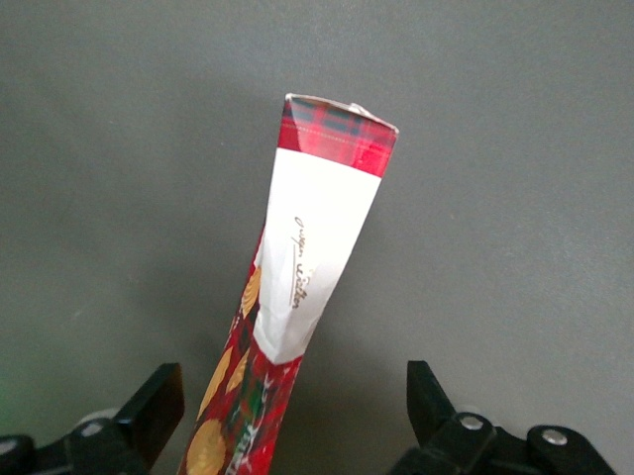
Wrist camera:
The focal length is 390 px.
### Can you measure point (x=418, y=167) to the box near (x=315, y=238)? A rough figure will do.
About 5 in

### Say the depth of the box near (x=315, y=238). A rough figure will do.
About 5 in

### What distance is point (x=418, y=167) from the camera at? A rough figure will do.
About 9 in

### Point (x=126, y=337) is how far from the camera? A rough figure will do.
About 10 in

### How far does point (x=372, y=394) lie from the point of view of this shot? A rough figure will do.
About 10 in

